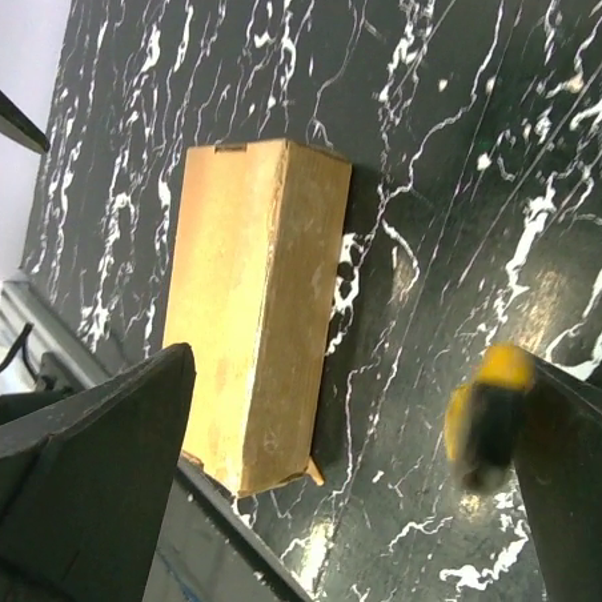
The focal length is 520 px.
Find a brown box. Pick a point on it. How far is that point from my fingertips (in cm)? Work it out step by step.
Where the fingertips would meet: at (342, 356), depth ≈ 14.9 cm
Brown box: at (261, 203), depth ≈ 26.4 cm
Ahead = object depth − fingertip depth = 26.4 − 14.9 = 11.5 cm
Right of the fingertips ≈ -4.2 cm
Down from the fingertips ≈ -6.2 cm
Distance = √(ahead² + right² + down²) = √(11.5² + (-4.2)² + (-6.2)²) = 13.7 cm
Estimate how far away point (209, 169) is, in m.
0.298
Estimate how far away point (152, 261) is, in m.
0.442
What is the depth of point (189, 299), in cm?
30.5
